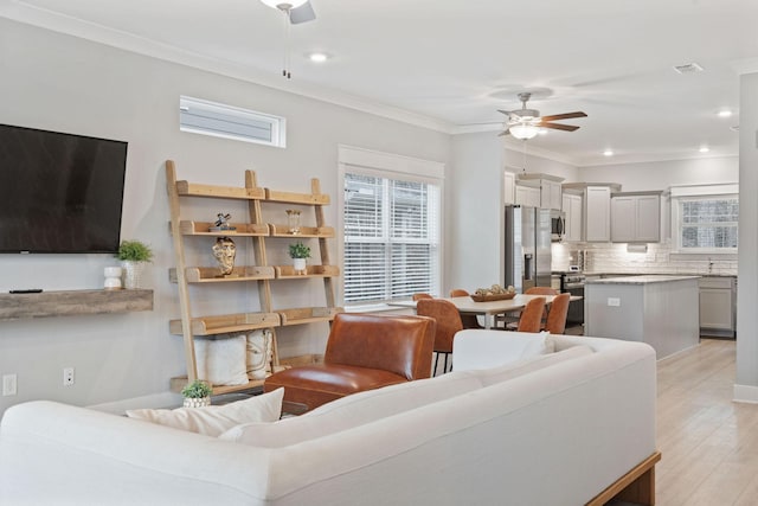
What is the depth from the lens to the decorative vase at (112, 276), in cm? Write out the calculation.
Opposite edges: (112, 266), (112, 289)
True size across the view ≈ 16.1 cm
Size in the image = 289 - 266 = 23 px
Focal length ≈ 710 px
Depth = focal length · true size / size in the image = 710 · 16.1 / 23 = 497.0 cm
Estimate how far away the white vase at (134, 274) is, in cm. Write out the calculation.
Opposite edges: (133, 260), (133, 289)
True size across the view ≈ 19.7 cm
Size in the image = 289 - 260 = 29 px
Depth = focal length · true size / size in the image = 710 · 19.7 / 29 = 482.3 cm
